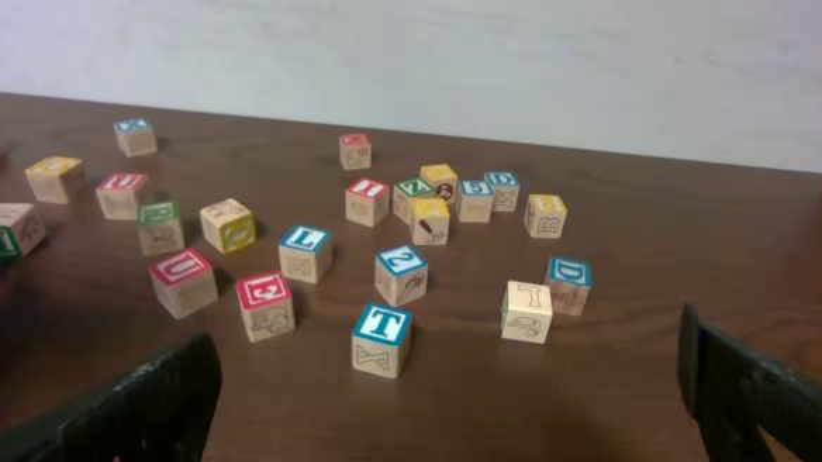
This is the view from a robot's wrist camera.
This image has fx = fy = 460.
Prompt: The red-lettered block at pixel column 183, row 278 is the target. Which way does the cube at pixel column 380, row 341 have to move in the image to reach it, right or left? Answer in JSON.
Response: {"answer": "left"}

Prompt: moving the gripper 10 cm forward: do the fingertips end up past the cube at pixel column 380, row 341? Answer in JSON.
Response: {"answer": false}

